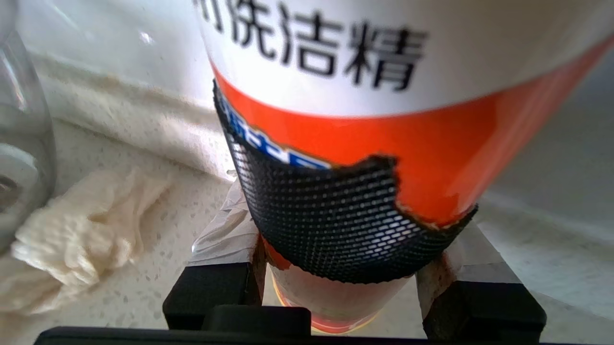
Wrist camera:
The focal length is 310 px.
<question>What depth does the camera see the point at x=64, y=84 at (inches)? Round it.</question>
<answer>About 7 in.</answer>
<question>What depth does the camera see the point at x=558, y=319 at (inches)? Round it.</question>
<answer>About 6 in.</answer>
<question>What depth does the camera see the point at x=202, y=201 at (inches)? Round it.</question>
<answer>About 7 in.</answer>
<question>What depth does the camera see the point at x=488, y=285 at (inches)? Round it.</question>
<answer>About 3 in.</answer>
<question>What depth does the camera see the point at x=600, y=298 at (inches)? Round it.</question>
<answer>About 6 in.</answer>
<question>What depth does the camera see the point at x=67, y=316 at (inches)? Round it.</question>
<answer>About 5 in.</answer>
